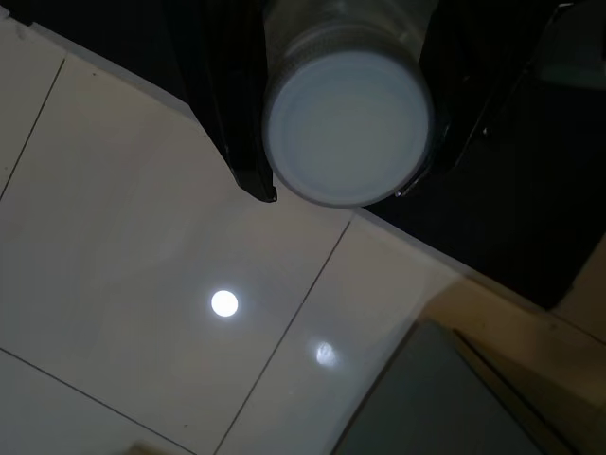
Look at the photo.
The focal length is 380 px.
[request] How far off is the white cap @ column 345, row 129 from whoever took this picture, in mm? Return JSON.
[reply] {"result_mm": 72}
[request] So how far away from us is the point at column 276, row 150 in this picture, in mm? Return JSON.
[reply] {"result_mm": 74}
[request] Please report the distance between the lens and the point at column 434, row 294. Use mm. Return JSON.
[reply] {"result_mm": 734}
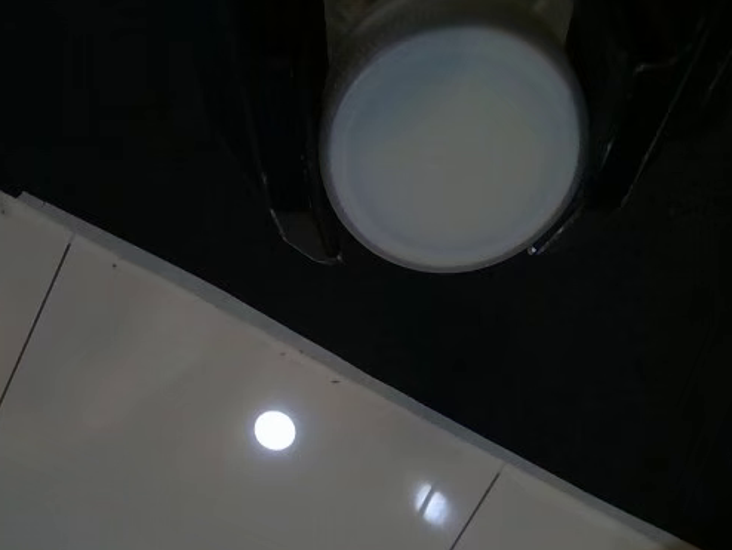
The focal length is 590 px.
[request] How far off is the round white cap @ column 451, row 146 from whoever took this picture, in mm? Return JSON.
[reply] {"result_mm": 77}
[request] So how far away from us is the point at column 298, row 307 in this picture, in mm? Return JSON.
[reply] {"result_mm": 719}
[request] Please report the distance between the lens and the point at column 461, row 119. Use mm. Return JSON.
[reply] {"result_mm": 75}
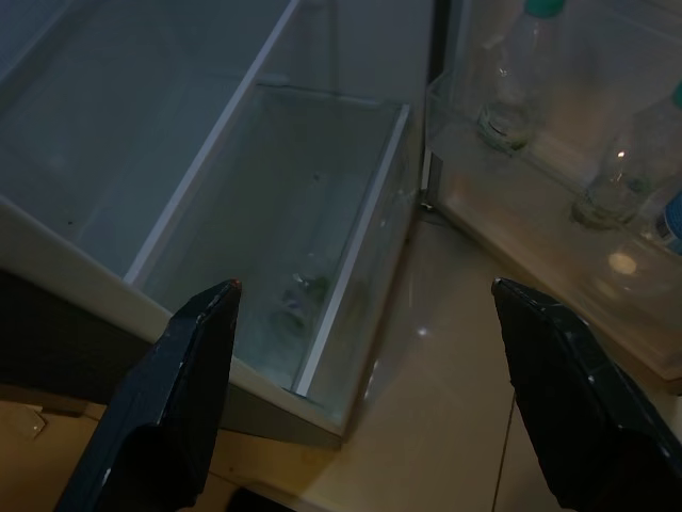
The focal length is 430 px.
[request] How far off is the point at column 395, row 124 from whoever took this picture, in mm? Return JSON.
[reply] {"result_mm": 638}
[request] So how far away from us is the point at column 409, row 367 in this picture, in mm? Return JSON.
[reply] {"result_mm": 800}
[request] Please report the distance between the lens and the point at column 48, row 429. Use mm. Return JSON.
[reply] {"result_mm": 840}
